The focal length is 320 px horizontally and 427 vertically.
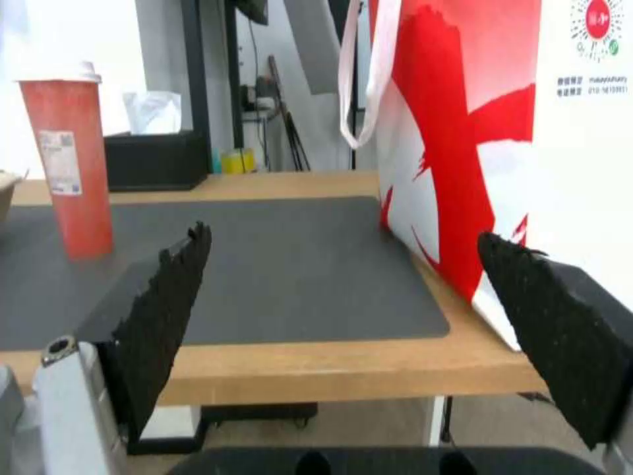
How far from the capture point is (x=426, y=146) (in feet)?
0.98

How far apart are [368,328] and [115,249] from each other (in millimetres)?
375

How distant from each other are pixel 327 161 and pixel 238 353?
9.833ft

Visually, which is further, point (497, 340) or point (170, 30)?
point (170, 30)

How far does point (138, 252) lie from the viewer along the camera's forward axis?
44.6 cm

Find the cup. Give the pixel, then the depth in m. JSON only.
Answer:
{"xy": [66, 165], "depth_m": 0.392}

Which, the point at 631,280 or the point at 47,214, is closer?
the point at 631,280

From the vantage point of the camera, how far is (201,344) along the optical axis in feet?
0.94

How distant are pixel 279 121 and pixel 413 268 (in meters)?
2.59

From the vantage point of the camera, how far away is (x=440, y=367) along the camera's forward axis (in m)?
0.26

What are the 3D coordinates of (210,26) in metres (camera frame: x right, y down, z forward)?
(-0.393, -0.581, 1.165)

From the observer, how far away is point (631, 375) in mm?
69

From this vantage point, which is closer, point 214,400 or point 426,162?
point 214,400

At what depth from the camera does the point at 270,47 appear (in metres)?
2.94

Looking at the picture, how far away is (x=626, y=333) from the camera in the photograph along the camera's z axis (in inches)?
2.79

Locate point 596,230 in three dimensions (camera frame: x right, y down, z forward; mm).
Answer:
(225, -4, 253)

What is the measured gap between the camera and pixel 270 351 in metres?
0.28

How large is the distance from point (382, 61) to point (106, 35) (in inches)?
32.89
